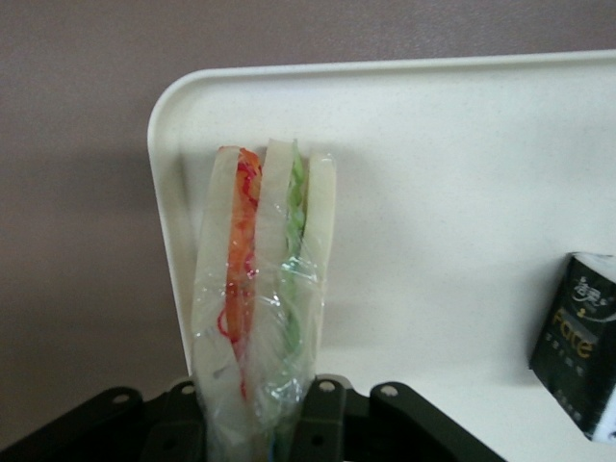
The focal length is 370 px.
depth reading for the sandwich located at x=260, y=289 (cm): 11.9
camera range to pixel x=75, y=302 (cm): 22.1
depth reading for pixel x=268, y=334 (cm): 11.2
